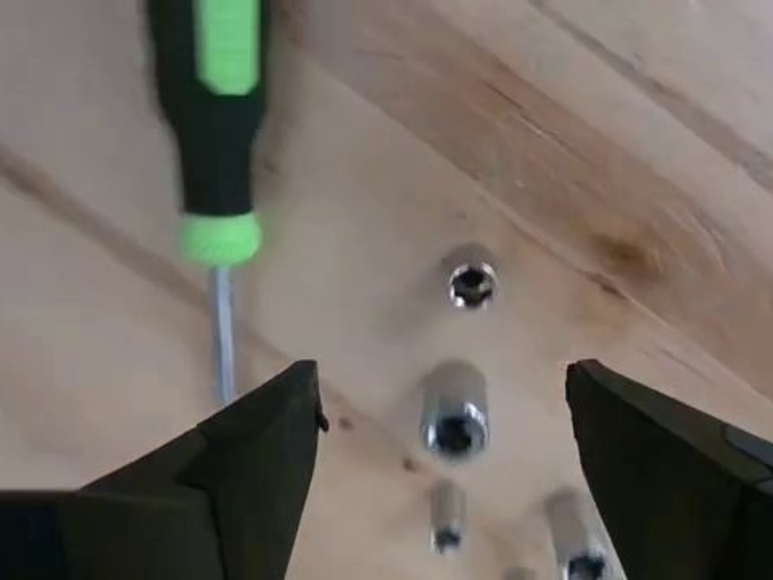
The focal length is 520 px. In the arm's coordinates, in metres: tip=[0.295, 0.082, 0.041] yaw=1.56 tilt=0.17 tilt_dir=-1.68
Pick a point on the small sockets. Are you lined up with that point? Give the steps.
Small sockets: at (456, 410)
Where the gripper would land: (462, 298)
Offset right in the picture ≈ 0.000 m
Offset up in the picture ≈ -0.027 m
Picture right, in the arm's axes = (cos(yaw), sin(yaw)) = (cos(1.56), sin(1.56)) = (0.011, 1.000)
Picture up, in the arm's axes = (-sin(yaw), cos(yaw)) = (-1.000, 0.011)
Move = offset right * picture right + offset up * picture up = 0.000 * (0.011, 1.000) + (-0.027) * (-1.000, 0.011) = (0.027, 0.000) m
New position = tip + move = (0.295, 0.082) + (0.027, 0.000) = (0.322, 0.082) m
Distance to move = sqrt(0.027^2 + 0.000^2) = 0.027 m
Lined up (within 0.02 m)? 0.027 >= 0.02, so no
